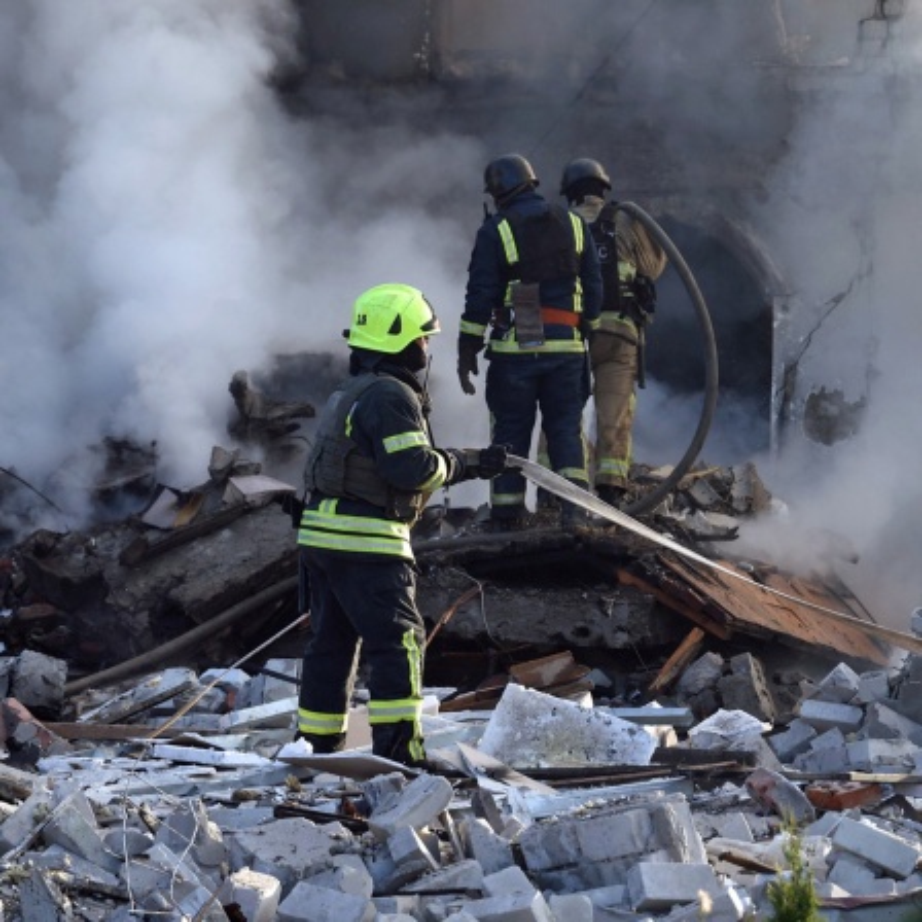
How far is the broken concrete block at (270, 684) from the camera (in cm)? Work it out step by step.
Endpoints: (241, 689), (300, 676)
True span ≈ 25.4 cm
Apparent span = √((300 - 241)² + (689 - 676)²) = 60 px
Focal length ≈ 4090 px
Depth = focal length × true span / apparent span = 4090 × 25.4 / 60 = 1731.4 cm
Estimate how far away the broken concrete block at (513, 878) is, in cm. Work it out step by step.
Endpoints: (483, 890), (534, 886)
True span ≈ 12.7 cm
Apparent span = √((534 - 483)² + (890 - 886)²) = 51 px
Depth = focal length × true span / apparent span = 4090 × 12.7 / 51 = 1018.5 cm
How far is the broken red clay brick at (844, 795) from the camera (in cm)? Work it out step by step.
Endpoints: (806, 795), (883, 795)
True span ≈ 24.3 cm
Apparent span = 883 - 806 = 77 px
Depth = focal length × true span / apparent span = 4090 × 24.3 / 77 = 1290.7 cm
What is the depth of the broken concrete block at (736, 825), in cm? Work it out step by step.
Endpoints: (716, 827), (751, 827)
True span ≈ 10.2 cm
Apparent span = 751 - 716 = 35 px
Depth = focal length × true span / apparent span = 4090 × 10.2 / 35 = 1191.9 cm
